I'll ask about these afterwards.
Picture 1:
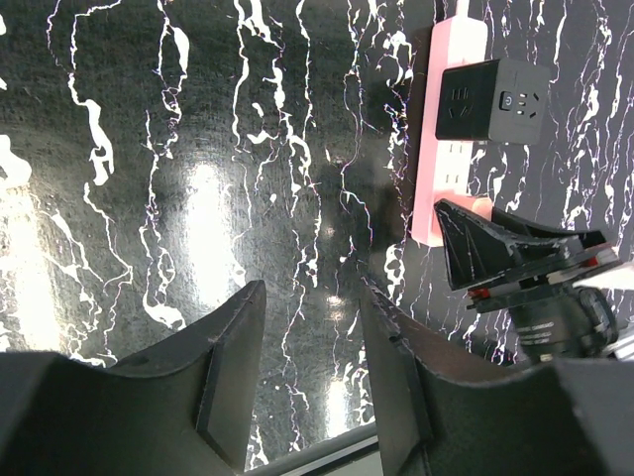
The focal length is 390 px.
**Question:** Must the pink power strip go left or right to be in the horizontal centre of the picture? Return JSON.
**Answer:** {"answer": "left"}

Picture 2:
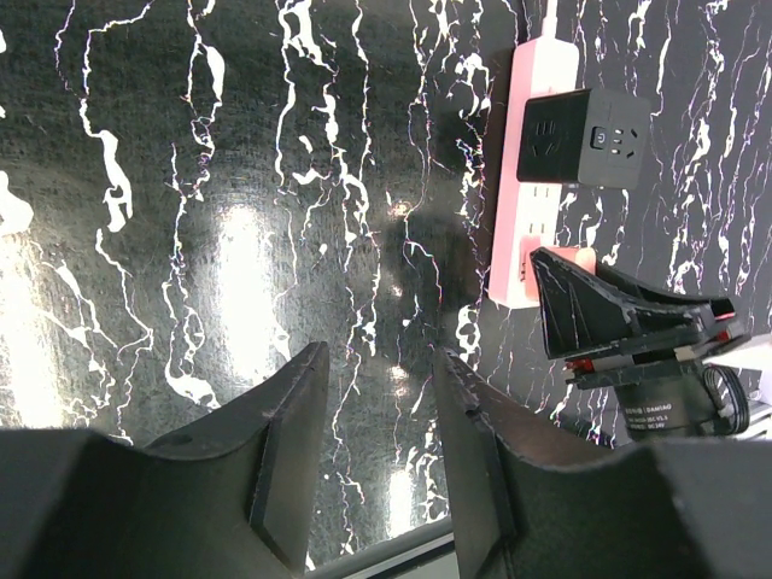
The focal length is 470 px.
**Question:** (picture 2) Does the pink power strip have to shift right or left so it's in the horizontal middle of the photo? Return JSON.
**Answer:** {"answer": "left"}

